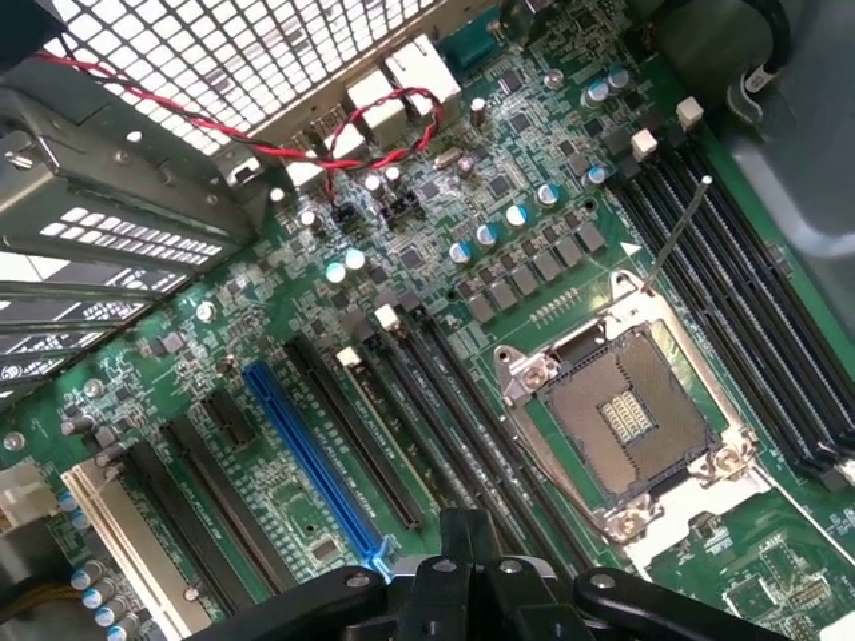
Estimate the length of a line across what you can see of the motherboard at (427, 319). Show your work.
True size ≈ 28.5 cm
Edge pixels: (142, 319), (832, 319)
Apparent size = 832 - 142 = 690 px
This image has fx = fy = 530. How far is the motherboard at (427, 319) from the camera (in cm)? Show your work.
Distance from the camera = focal length × true size / apparent size = 530 × 28.5 / 690 = 21.9 cm
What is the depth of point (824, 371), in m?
0.208
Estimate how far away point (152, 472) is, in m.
0.214
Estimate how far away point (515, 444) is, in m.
0.216
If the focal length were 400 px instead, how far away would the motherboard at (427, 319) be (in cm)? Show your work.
Distance from the camera = focal length × true size / apparent size = 400 × 28.5 / 690 = 16.5 cm
